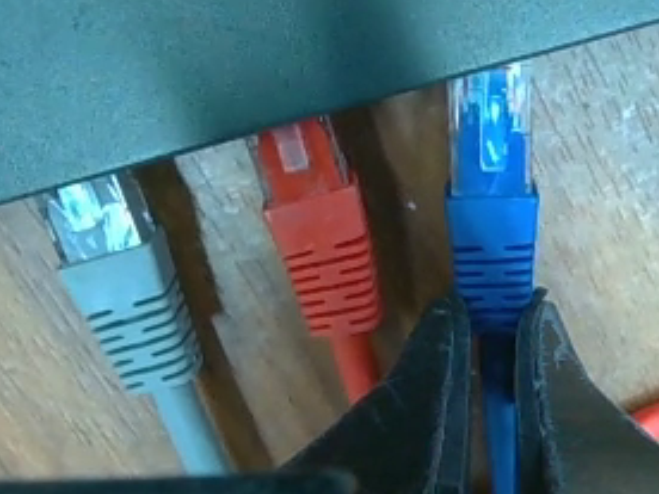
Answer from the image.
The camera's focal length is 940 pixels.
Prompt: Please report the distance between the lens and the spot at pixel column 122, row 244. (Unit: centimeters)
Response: 13.4 centimeters

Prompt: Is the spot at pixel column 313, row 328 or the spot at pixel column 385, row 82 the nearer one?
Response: The spot at pixel column 385, row 82

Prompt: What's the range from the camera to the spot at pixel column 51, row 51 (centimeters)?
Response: 11.8 centimeters

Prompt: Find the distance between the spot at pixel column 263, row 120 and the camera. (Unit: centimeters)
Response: 12.0 centimeters

